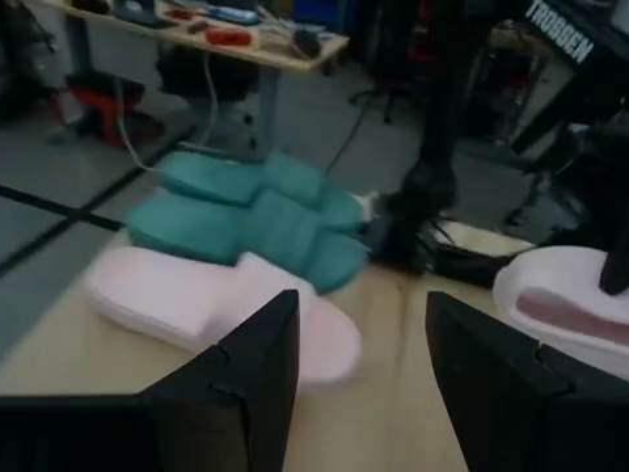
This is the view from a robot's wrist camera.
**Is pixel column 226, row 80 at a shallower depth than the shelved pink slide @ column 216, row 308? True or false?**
false

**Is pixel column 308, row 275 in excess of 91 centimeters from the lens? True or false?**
false

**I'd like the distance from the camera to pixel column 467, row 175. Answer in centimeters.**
around 280 centimeters

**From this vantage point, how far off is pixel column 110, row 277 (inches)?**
around 15 inches

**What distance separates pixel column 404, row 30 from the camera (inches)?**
around 142 inches

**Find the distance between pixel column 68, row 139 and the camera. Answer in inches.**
around 98 inches

